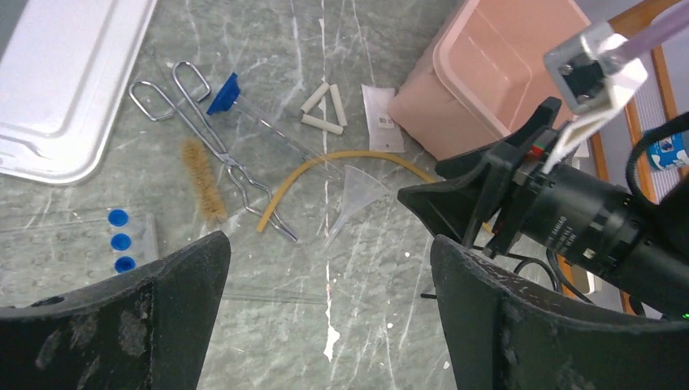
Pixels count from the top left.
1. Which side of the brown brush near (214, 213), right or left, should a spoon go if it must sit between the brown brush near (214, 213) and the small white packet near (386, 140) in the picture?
Right.
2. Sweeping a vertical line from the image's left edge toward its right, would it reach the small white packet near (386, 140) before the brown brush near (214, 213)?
No.
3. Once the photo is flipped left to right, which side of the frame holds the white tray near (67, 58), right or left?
Right.
